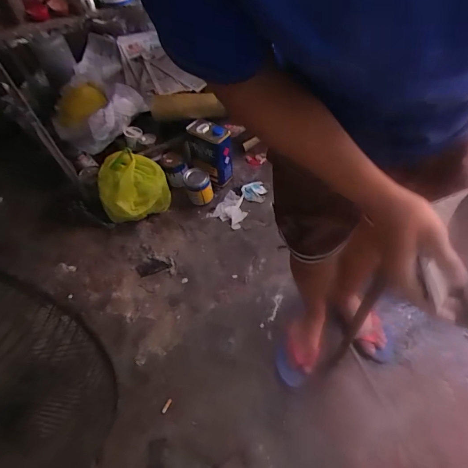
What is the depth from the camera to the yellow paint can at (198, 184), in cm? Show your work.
Edges: (193, 167), (203, 206)
Real span parallel to the image plane ≈ 16.6 cm
Apparent span = √((203 - 193)² + (206 - 167)²) = 40 px
Focal length ≈ 340 px
Distance from the camera = focal length × real span / apparent span = 340 × 16.6 / 40 = 141.1 cm
